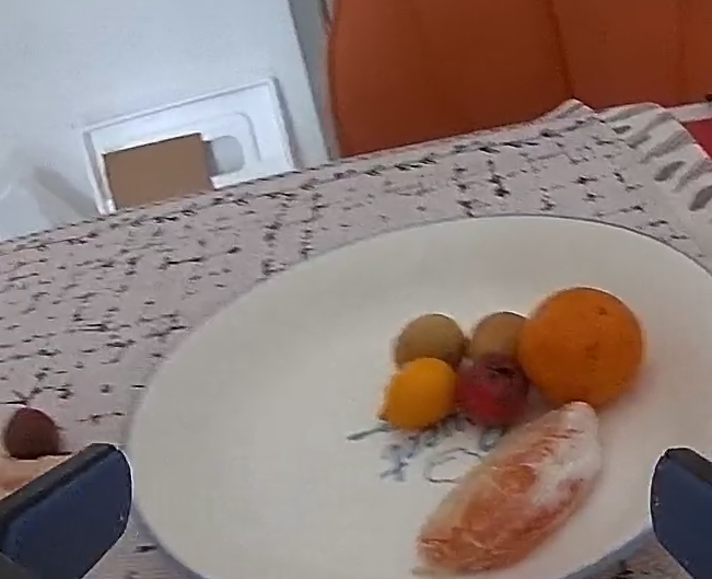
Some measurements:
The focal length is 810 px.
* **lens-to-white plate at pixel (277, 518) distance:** 263 mm
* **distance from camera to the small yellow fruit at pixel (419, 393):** 279 mm
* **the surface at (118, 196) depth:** 1826 mm
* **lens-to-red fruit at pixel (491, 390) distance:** 269 mm
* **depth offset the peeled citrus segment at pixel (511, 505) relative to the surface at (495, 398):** -49 mm
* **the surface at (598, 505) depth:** 230 mm
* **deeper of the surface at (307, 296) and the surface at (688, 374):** The surface at (307, 296)
